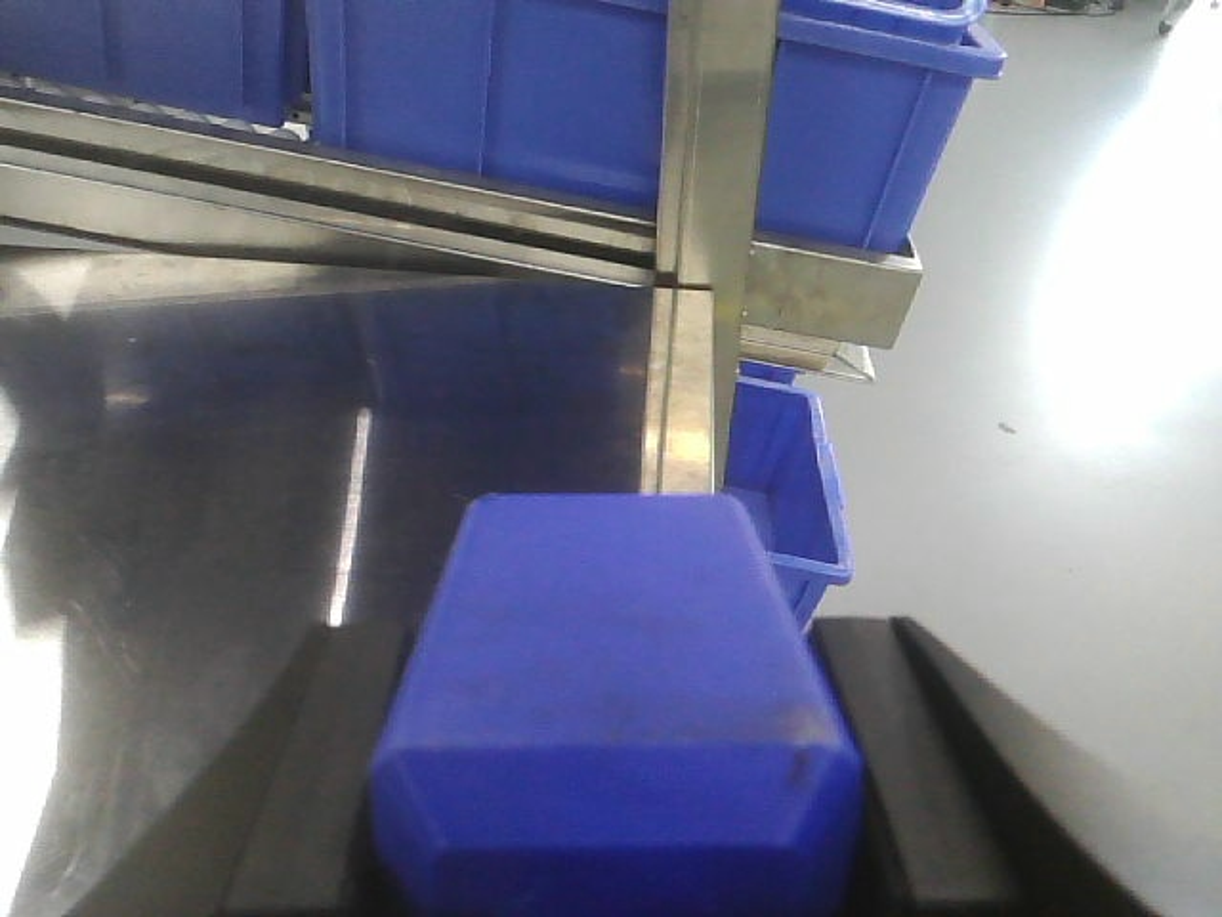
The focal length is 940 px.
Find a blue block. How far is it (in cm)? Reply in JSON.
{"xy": [617, 740], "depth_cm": 7.3}
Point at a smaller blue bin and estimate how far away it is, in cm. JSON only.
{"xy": [783, 476], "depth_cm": 116.8}
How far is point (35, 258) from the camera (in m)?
0.660
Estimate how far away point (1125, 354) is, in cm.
204.4
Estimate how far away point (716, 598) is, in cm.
9.2
